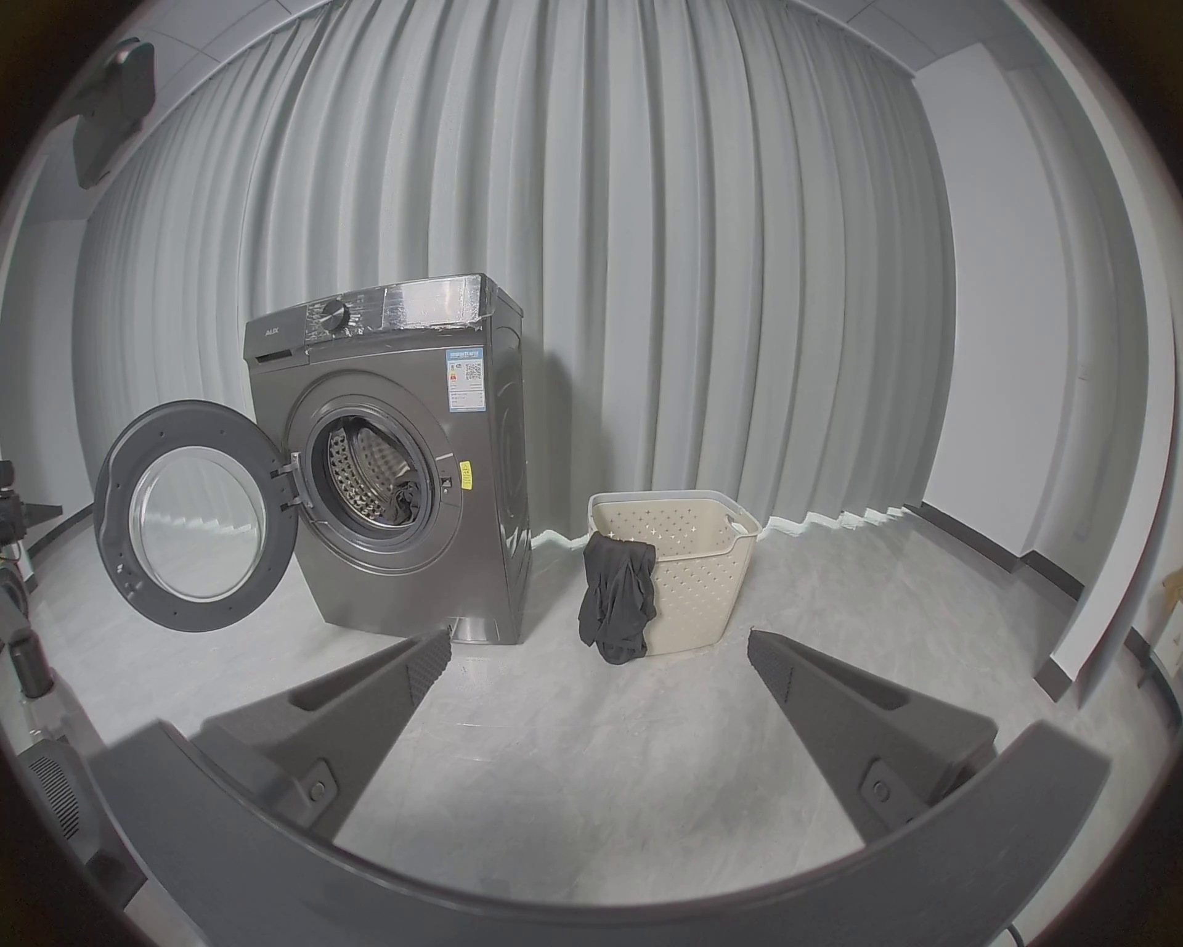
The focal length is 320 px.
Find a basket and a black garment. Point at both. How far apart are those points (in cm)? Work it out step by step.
Basket: at (700, 534), depth ~ 90.6 cm
Black garment: at (618, 610), depth ~ 59.2 cm
Difference in the image plane ~ 28.1 cm
Depth difference = 90.6 - 59.2 = 31.4 cm
Total distance = sqrt(difference in the image plane**2 + depth difference**2) = sqrt(28.1**2 + 31.4**2) = 42.1 cm
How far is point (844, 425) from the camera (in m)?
1.211
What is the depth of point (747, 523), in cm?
73.5
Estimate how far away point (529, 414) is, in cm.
109.9
